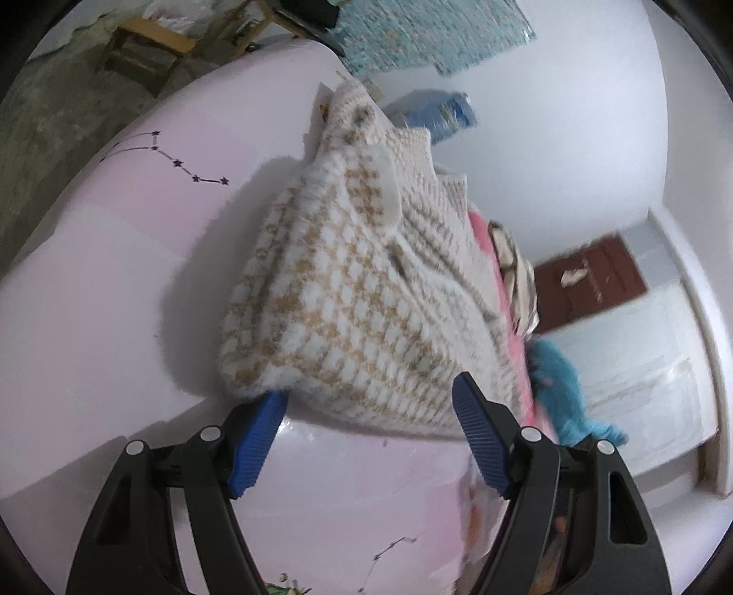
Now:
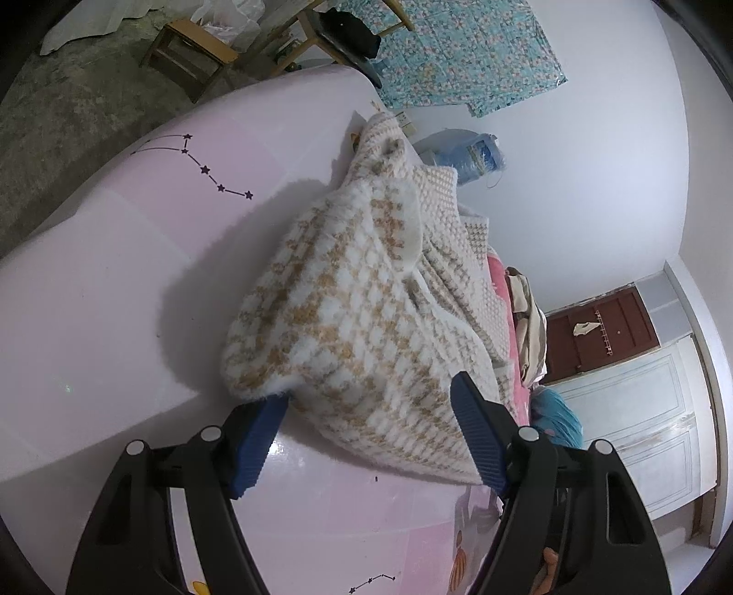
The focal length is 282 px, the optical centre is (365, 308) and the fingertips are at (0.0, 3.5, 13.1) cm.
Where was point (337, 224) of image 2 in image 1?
[310, 205]
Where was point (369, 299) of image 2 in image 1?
[350, 274]
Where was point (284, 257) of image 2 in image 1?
[266, 243]
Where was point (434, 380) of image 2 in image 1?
[427, 343]
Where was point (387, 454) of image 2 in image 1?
[393, 420]
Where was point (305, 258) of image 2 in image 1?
[284, 243]
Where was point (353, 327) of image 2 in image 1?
[335, 306]
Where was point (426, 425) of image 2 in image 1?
[425, 387]
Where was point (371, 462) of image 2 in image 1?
[378, 430]
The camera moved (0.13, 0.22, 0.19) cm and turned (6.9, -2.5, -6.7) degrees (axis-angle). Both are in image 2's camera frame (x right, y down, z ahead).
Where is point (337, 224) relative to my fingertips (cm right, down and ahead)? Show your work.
In image 1: (310, 205)
Lens distortion: too large to triangulate
Depth by eye ≈ 12.3 cm
Right of the camera ≈ -1.3 cm
Down from the camera ≈ -3.8 cm
From the fingertips = (right, down, depth) − fingertips = (-1.3, -3.8, 12.3) − (0.0, 3.5, 13.1) = (-1.3, -7.3, -0.8) cm
Is that point where the fingertips would close? no
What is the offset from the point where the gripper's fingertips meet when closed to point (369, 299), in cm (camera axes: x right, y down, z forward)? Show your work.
In image 1: (350, 274)
Lens distortion: small
With the camera's turn undone = (350, 274) rotated by (-6.9, 2.5, 6.7) degrees = (364, 307)
Shift in y = 307 − 299 = 8 px, too small to triangulate
Depth by eye ≈ 12.3 cm
Right of the camera = (x − centre x) × depth / focal length = (369 − 365) × 12.3 / 282 = 0.2 cm
Down from the camera = (y − centre y) × depth / focal length = (299 − 308) × 12.3 / 282 = -0.4 cm
From the fingertips = (right, down, depth) − fingertips = (0.2, -0.4, 12.3) − (0.0, 3.5, 13.1) = (0.2, -3.9, -0.8) cm
Is that point where the fingertips would close? no
